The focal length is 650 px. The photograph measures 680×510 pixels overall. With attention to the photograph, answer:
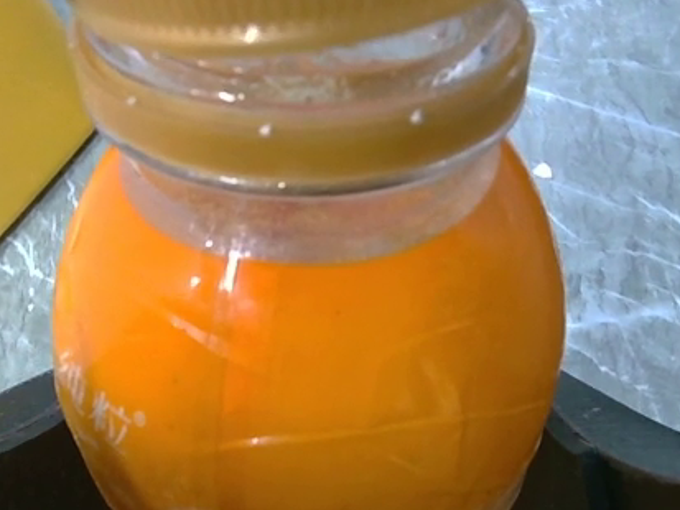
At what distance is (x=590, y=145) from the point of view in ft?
1.093

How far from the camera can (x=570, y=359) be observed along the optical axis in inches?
11.29

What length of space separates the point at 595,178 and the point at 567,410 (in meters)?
0.263

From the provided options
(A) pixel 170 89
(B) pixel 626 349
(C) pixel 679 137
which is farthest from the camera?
(C) pixel 679 137

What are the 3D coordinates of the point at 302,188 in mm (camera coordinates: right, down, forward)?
(-3, -6, 57)

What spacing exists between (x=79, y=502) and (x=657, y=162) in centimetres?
31.4

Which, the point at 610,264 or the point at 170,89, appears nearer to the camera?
the point at 170,89

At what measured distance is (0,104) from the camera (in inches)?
14.34

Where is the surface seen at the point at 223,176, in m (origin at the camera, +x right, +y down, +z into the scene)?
(-0.010, -0.007, 0.056)

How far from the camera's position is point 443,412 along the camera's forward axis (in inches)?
2.51

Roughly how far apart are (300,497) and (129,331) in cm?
2.3

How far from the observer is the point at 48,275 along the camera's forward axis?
15.60 inches

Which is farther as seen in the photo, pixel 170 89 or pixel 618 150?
pixel 618 150

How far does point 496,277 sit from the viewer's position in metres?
0.067

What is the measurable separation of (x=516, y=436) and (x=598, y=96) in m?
0.317

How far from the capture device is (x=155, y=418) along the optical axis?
0.201 ft

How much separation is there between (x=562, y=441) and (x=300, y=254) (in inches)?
1.63

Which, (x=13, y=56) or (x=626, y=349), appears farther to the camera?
(x=13, y=56)

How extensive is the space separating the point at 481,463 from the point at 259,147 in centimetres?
4.1

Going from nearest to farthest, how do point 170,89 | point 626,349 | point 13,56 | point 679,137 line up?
point 170,89
point 626,349
point 679,137
point 13,56

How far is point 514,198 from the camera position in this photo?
71 millimetres

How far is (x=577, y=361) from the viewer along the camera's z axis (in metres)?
0.286

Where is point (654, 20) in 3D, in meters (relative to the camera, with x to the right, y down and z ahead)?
(0.179, -0.133, 0.358)
